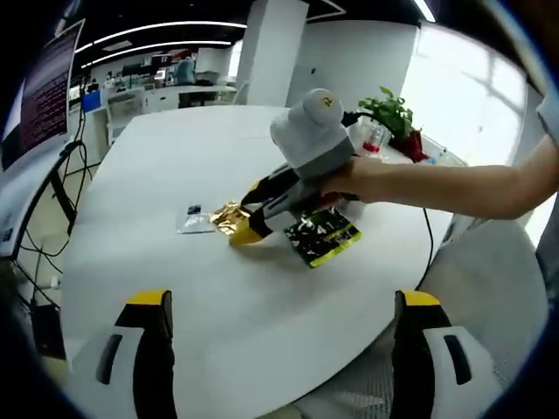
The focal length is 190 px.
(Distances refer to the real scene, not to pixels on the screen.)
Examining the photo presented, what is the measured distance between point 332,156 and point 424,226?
0.38 m

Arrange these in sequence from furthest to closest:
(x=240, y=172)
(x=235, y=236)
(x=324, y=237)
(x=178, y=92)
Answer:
(x=178, y=92) → (x=240, y=172) → (x=324, y=237) → (x=235, y=236)

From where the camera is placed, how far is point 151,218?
0.767 feet

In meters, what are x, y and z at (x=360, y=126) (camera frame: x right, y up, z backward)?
(0.118, 0.127, -0.245)

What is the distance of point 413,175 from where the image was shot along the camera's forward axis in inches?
5.99

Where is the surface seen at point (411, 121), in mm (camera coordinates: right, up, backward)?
(773, 524, -819)

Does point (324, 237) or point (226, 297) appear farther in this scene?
point (324, 237)

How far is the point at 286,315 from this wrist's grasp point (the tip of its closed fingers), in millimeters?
83

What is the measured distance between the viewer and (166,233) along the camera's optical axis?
0.22 metres

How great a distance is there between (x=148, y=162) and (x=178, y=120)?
40.6 centimetres

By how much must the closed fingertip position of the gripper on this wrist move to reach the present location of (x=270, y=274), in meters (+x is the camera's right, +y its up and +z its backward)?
(-0.013, -0.028, -0.089)

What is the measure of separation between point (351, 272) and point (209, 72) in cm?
379.2

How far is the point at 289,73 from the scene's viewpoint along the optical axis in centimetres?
248.9

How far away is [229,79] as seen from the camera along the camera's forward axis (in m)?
3.70

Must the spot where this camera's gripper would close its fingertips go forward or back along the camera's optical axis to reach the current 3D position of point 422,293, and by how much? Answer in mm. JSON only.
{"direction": "back", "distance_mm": 45}

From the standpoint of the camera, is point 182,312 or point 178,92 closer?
point 182,312

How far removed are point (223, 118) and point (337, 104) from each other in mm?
705

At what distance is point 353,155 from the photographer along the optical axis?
18.1 centimetres

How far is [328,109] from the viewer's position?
134 mm

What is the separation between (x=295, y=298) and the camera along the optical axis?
0.636ft

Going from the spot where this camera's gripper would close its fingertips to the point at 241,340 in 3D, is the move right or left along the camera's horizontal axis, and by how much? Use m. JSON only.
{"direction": "left", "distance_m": 0.039}

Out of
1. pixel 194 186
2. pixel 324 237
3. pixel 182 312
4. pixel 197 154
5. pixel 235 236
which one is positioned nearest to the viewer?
pixel 182 312

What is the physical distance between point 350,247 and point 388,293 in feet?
0.31

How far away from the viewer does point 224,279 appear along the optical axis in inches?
7.67

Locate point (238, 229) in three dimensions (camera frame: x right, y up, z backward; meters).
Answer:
(-0.055, -0.025, -0.226)

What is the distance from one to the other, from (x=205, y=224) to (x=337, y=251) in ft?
0.64
